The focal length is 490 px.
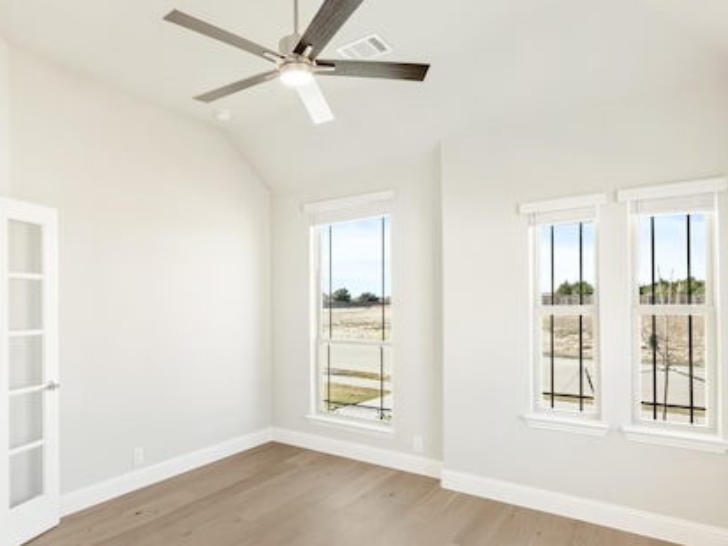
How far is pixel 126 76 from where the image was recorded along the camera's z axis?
3.51 metres

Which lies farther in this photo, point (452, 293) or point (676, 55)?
point (452, 293)

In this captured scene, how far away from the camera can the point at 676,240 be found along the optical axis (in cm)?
345

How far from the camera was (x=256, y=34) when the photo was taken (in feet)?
9.97

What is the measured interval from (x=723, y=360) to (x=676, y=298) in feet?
1.47

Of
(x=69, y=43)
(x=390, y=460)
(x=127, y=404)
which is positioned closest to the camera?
(x=69, y=43)

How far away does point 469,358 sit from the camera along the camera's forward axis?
3.98 m

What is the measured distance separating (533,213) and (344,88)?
5.73ft

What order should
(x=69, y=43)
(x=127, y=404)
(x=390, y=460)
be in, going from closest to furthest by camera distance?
(x=69, y=43) → (x=127, y=404) → (x=390, y=460)

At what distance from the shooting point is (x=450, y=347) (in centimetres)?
405

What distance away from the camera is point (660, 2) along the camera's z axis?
2892mm

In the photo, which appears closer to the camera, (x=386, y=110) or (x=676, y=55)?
(x=676, y=55)

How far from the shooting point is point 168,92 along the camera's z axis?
150 inches

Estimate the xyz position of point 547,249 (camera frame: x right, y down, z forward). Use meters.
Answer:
(1.34, -0.17, 3.88)

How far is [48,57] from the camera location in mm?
3172

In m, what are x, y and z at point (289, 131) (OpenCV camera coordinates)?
(-0.71, -1.31, 4.52)

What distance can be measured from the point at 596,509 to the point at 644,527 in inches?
10.6

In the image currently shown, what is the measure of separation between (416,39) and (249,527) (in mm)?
3394

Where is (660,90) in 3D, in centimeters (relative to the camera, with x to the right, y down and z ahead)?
(184, -115, 339)

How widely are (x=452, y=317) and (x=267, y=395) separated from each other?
2.28 meters

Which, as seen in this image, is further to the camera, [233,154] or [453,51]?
[233,154]

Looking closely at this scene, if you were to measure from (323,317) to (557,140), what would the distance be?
267 centimetres

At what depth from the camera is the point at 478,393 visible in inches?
155
